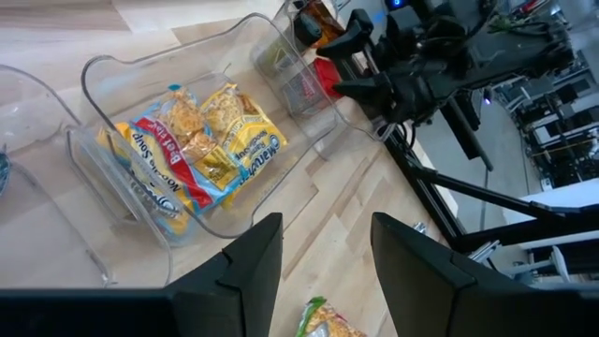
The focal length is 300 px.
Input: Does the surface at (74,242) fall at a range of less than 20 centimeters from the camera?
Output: no
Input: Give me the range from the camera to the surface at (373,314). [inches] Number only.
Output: 18.5
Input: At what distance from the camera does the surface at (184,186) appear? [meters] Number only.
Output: 0.279
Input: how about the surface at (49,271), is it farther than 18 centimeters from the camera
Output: yes
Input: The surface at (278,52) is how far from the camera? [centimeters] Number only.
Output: 46.3
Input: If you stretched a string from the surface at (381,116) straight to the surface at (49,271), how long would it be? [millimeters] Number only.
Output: 452
